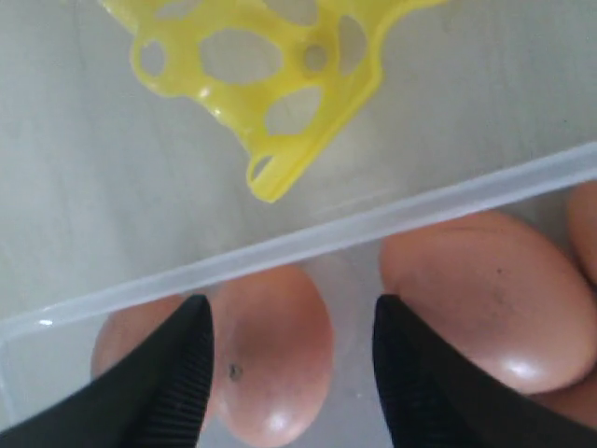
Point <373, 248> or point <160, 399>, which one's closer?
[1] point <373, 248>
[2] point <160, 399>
2
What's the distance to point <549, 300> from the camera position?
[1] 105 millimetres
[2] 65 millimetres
1
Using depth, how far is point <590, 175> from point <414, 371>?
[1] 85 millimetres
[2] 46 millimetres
1
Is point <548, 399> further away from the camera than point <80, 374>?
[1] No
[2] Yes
1
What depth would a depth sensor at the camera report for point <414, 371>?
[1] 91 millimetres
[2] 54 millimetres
1
